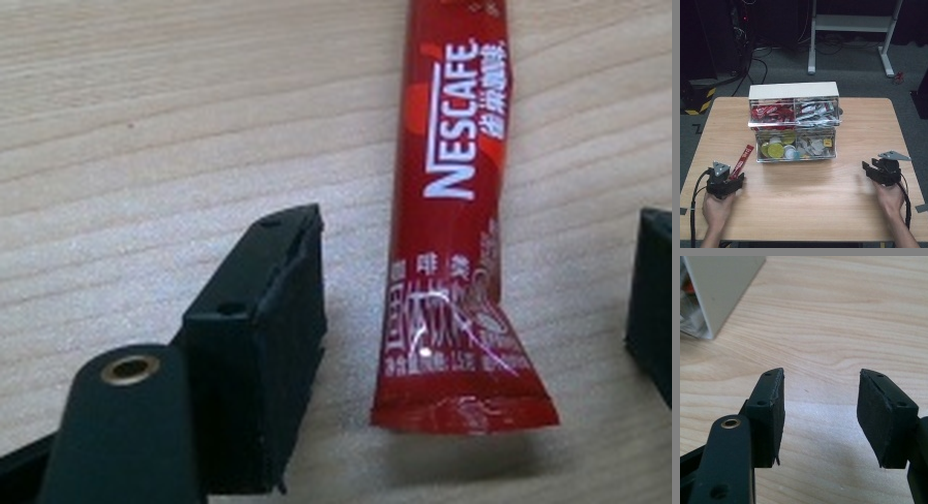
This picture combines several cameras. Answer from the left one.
[request] Which one's further back, the surface at [496, 71] or the surface at [371, 73]?
[reply] The surface at [371, 73].
[request] Does the red coffee stick near [450, 148] fall at a range of less than 230 millimetres from the camera? (yes/no)
[reply] Yes.
[request] Which is more close to camera, the surface at [296, 166] or the surface at [644, 323]?
[reply] The surface at [644, 323].
[request] I'm trying to figure out if the surface at [192, 114] or the surface at [566, 296] is closer to the camera. Which?
[reply] The surface at [566, 296].
[request] What's the spatial distance between the surface at [566, 296] and the red coffee stick near [450, 148]?
[reply] 33 millimetres.
